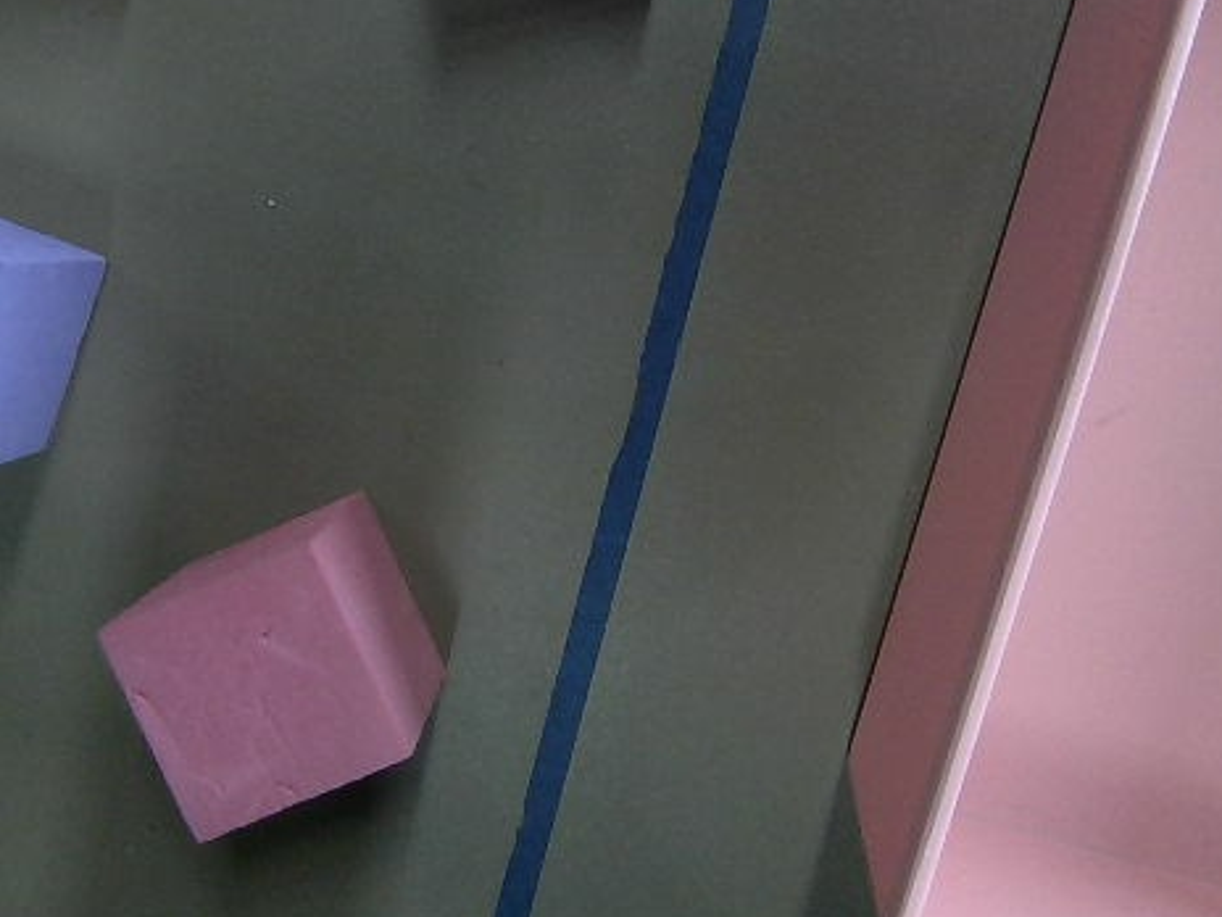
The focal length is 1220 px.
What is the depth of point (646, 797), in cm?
35.7
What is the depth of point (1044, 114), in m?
0.336
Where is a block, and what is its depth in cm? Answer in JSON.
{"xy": [280, 667], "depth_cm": 29.9}
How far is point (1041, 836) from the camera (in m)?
0.353
